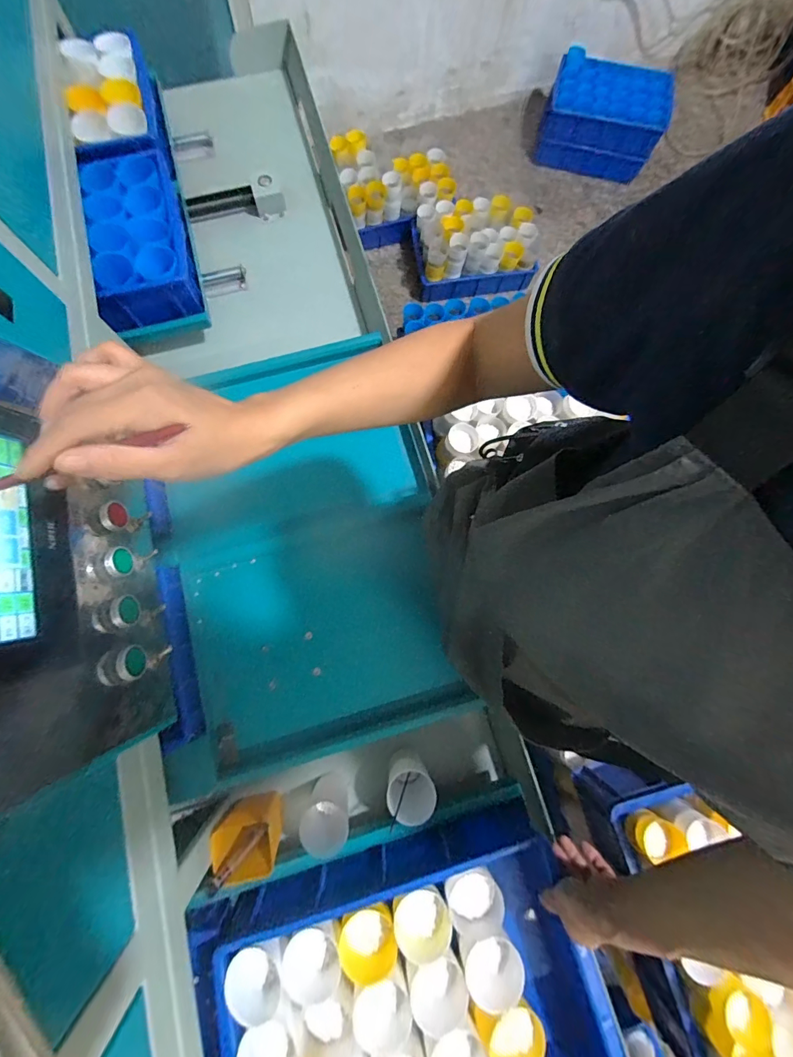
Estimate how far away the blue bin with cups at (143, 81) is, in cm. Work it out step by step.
Edge pixels: (120, 31), (120, 156)
Physical size ≈ 22.2 cm
Size in the image = 156 − 31 = 125 px
Focal length ≈ 420 px
Depth = focal length × physical size ÷ size in the image = 420 × 22.2 ÷ 125 = 74.6 cm
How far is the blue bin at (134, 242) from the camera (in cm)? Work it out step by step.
Edge pixels: (121, 155), (155, 329)
Physical size ≈ 30.0 cm
Size in the image = √((155 − 121)² + (329 − 155)²) = 177 px
Depth = focal length × physical size ÷ size in the image = 420 × 30.0 ÷ 177 = 71.2 cm
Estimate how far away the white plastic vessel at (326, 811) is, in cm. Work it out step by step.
Edge pixels: (326, 773), (325, 860)
Physical size ≈ 12.2 cm
Size in the image = √((326 − 325)² + (860 − 773)²) = 87 px
Depth = focal length × physical size ÷ size in the image = 420 × 12.2 ÷ 87 = 58.9 cm
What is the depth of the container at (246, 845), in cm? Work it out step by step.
Edge pixels: (246, 797), (246, 883)
Physical size ≈ 11.9 cm
Size in the image = 883 − 797 = 86 px
Depth = focal length × physical size ÷ size in the image = 420 × 11.9 ÷ 86 = 58.1 cm
